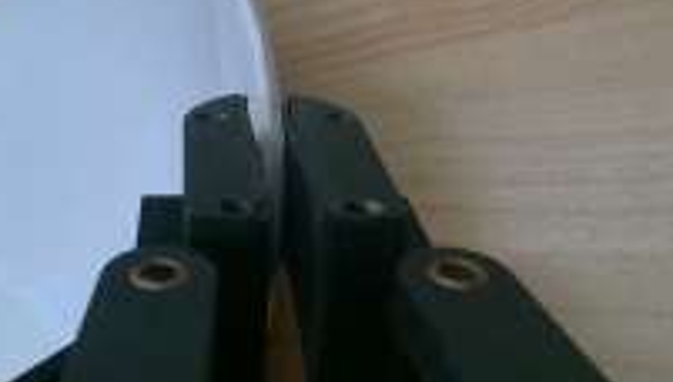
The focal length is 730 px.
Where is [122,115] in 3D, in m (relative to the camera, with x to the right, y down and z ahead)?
(-0.057, -0.020, 0.186)

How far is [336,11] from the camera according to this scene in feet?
0.536

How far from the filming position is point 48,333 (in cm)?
18.2

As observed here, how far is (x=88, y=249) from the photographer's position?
0.183 m

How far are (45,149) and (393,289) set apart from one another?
0.158 metres

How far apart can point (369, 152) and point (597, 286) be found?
4.5 cm

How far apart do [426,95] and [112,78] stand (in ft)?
0.300

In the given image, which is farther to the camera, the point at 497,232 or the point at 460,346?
the point at 497,232

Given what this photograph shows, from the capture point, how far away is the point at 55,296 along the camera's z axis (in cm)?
18.5

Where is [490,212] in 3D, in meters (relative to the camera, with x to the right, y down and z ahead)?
(0.025, 0.003, 0.128)

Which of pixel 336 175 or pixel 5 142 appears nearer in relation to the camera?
pixel 336 175

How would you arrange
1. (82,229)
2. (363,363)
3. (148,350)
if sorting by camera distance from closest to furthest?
(148,350) < (363,363) < (82,229)

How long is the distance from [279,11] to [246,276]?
0.111m

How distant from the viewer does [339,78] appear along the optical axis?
0.514 feet

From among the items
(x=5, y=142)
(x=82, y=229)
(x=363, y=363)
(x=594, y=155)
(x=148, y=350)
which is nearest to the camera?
(x=148, y=350)

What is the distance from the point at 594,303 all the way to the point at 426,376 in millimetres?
56

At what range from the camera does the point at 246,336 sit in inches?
3.15

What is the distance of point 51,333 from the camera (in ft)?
0.594

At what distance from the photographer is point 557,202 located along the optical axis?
122mm

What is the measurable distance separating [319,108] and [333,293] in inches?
1.27

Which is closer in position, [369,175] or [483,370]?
[483,370]

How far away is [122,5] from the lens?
0.603 ft

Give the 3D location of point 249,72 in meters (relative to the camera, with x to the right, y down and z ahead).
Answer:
(-0.013, -0.018, 0.110)
